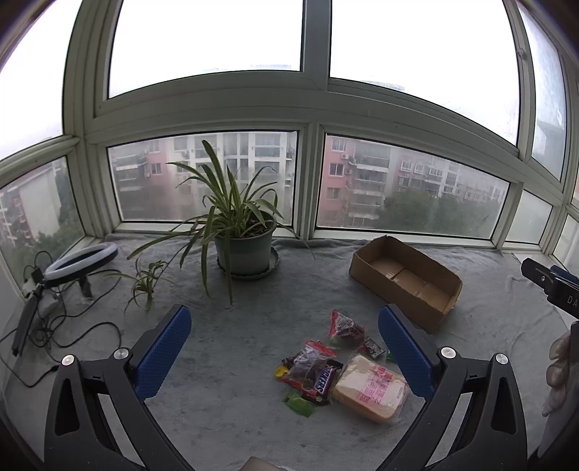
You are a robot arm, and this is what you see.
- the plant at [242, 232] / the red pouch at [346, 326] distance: 28.7cm
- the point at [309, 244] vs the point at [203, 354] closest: the point at [203, 354]
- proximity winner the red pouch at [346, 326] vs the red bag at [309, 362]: the red bag
